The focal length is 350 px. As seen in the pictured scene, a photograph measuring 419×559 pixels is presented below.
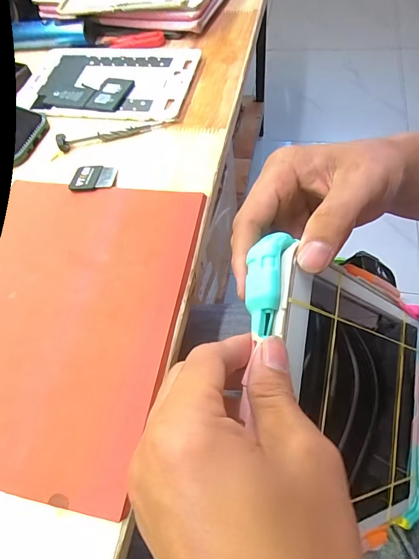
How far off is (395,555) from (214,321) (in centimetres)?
26.6

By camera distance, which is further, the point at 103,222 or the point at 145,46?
the point at 145,46

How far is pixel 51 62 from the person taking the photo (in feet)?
1.438

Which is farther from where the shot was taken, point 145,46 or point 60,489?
point 145,46

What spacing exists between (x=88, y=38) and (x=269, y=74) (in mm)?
1364

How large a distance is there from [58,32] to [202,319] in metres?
0.399

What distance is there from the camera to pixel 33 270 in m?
0.291

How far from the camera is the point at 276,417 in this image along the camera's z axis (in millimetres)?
137

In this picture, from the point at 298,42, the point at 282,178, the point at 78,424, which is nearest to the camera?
the point at 282,178

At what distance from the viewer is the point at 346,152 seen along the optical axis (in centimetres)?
20.5

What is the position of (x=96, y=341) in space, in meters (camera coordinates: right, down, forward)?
(-0.083, 0.046, 0.257)

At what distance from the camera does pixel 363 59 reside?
4.756ft

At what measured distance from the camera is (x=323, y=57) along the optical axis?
1440 mm

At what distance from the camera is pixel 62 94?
39.8 cm

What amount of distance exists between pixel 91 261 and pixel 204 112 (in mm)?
203

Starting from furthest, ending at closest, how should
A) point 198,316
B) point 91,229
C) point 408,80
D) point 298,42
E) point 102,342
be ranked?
point 298,42
point 408,80
point 198,316
point 91,229
point 102,342

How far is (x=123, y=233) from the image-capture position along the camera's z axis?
11.81 inches

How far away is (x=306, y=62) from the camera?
4.926 ft

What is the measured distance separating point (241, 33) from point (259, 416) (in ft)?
1.513

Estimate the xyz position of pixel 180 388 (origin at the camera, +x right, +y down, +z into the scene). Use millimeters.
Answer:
(-11, 42, 136)

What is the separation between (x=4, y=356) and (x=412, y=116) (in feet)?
5.584

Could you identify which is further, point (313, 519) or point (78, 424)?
point (78, 424)

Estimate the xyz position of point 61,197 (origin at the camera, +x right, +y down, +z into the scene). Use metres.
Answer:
(-0.139, -0.076, 0.327)
